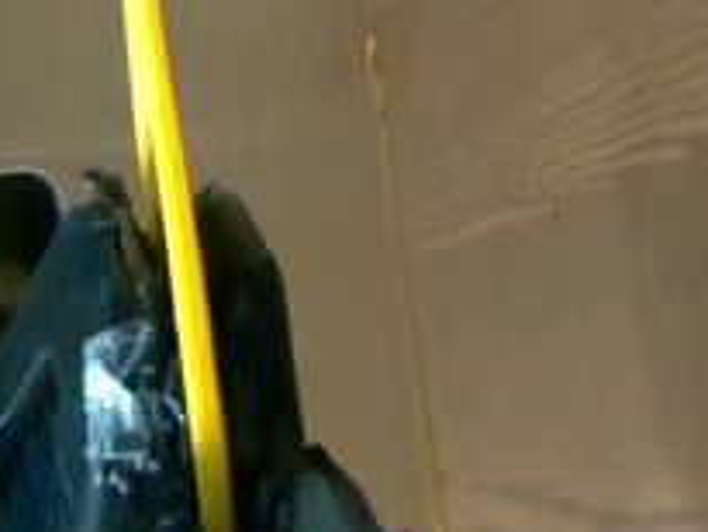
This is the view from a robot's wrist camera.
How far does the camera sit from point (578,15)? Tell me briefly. Looks like 685 millimeters.
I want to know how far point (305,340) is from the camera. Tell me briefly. Looks like 1002 millimeters.
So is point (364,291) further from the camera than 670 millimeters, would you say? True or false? true
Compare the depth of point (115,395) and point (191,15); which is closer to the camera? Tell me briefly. Point (115,395) sits closer.
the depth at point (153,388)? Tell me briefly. It's roughly 93 millimeters from the lens.
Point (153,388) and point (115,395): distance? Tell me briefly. I get 3 millimeters.
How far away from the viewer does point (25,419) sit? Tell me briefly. Roughly 118 millimeters from the viewpoint.
